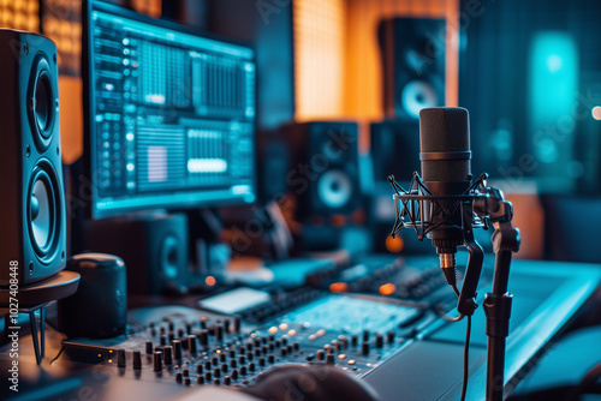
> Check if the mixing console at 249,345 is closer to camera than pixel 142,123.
yes
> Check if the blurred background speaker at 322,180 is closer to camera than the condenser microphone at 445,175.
no
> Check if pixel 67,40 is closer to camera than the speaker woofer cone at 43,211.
no
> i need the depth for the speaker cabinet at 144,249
approx. 183.4 cm
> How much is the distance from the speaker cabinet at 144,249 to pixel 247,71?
approx. 48.1 cm
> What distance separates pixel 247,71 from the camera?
approx. 210.1 cm
